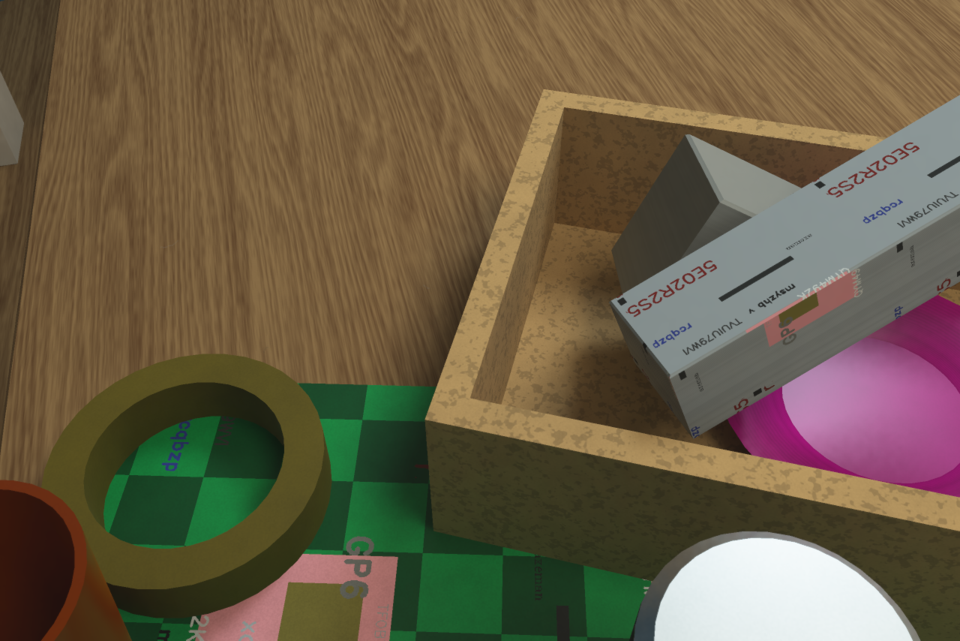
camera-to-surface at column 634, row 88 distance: 56 cm
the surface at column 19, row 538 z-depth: 26 cm
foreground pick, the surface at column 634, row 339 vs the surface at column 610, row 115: the surface at column 634, row 339
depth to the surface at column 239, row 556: 31 cm
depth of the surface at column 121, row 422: 36 cm
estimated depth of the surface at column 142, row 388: 37 cm
